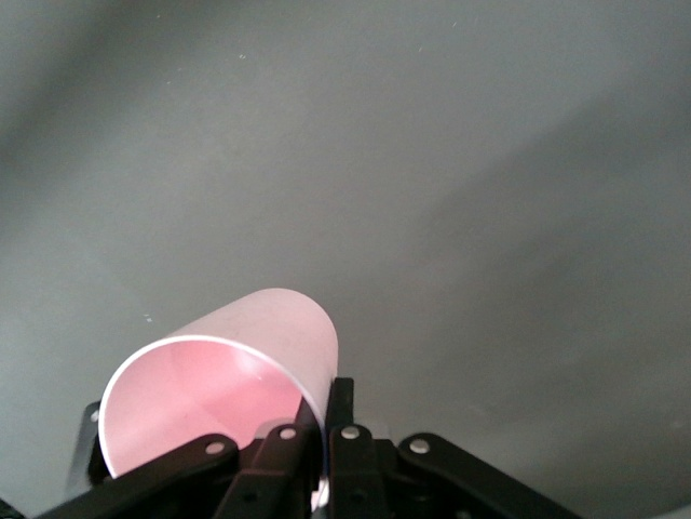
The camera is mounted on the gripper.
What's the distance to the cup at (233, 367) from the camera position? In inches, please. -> Close to 7.7 inches.
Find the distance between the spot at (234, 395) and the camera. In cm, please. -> Its depth is about 19.1 centimetres.
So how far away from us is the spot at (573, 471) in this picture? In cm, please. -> About 66.6 centimetres.
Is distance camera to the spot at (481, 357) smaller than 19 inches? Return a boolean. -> false
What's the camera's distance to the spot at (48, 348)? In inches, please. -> I'd estimate 28.1 inches.
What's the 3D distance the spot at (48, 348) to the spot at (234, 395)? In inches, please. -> It comes to 27.7 inches.
